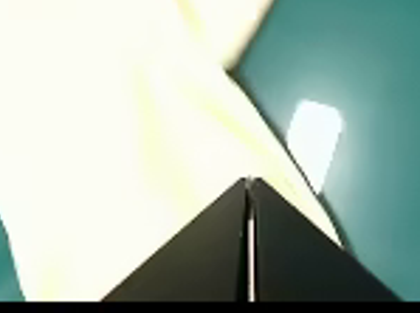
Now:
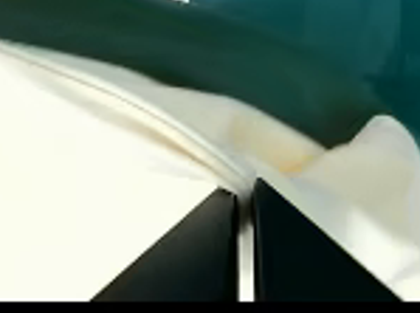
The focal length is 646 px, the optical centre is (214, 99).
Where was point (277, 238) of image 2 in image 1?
on the gripper
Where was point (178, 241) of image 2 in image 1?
on the gripper
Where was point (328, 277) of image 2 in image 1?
on the gripper
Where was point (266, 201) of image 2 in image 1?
on the gripper
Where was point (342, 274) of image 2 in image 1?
on the gripper
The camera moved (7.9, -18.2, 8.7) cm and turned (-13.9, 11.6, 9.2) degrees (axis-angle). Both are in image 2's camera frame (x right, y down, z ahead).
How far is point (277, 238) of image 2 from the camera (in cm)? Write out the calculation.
In image 1: it moves with the camera, so can't triangulate
Estimated depth ≈ 13.0 cm
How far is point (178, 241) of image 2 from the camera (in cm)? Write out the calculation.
In image 1: it moves with the camera, so can't triangulate
Estimated depth ≈ 12.6 cm
